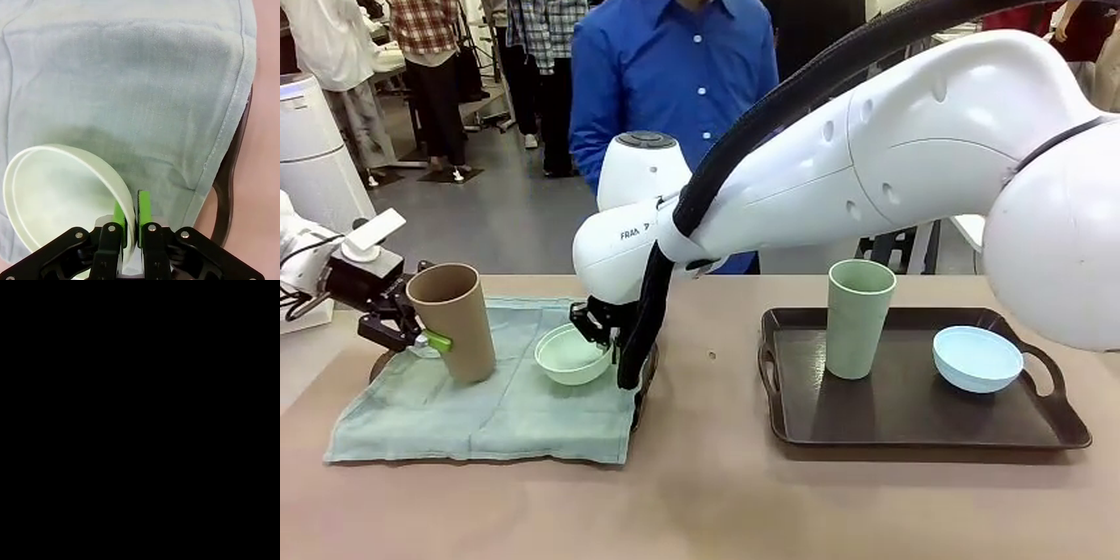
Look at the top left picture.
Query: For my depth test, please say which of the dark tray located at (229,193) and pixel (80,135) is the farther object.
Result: It's pixel (80,135).
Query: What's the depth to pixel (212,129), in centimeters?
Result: About 13.7 cm.
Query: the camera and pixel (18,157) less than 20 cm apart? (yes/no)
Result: yes
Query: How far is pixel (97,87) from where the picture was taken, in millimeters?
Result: That's 159 mm.
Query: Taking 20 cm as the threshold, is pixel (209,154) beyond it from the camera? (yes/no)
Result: no
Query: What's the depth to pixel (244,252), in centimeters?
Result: It's roughly 17.4 cm from the lens.
